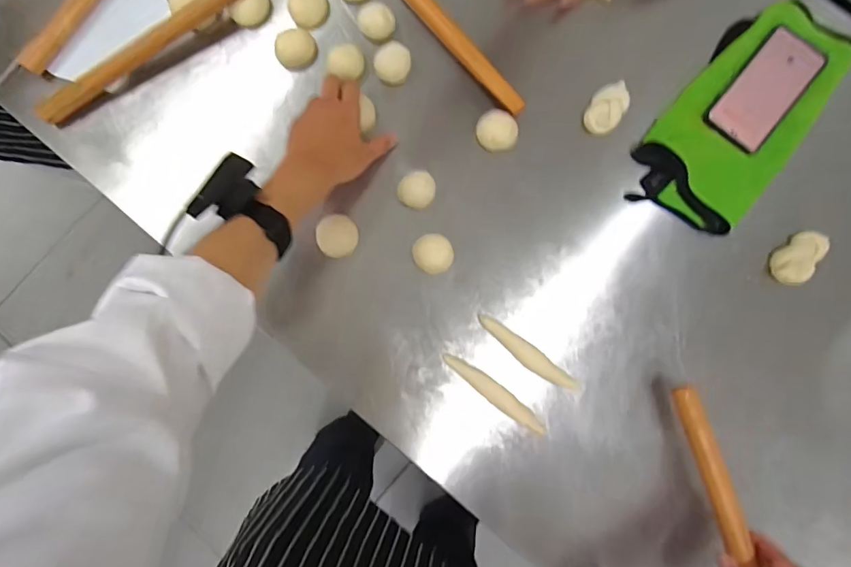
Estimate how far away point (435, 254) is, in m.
0.573
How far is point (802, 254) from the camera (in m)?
0.550
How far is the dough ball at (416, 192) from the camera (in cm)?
59.0
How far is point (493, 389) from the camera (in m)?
0.566
